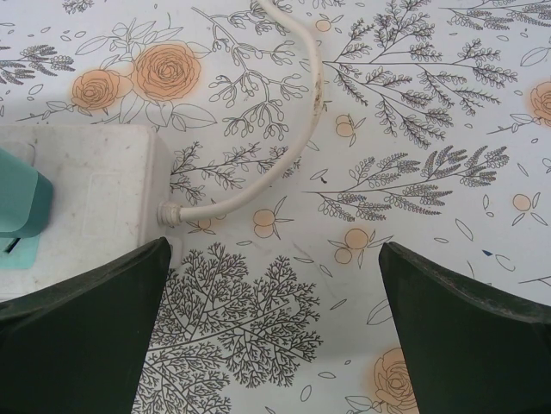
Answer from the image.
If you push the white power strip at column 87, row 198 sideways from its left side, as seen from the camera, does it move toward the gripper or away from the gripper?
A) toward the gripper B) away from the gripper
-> A
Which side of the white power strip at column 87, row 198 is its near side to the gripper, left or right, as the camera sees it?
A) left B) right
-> B
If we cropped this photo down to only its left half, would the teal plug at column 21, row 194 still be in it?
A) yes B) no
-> A
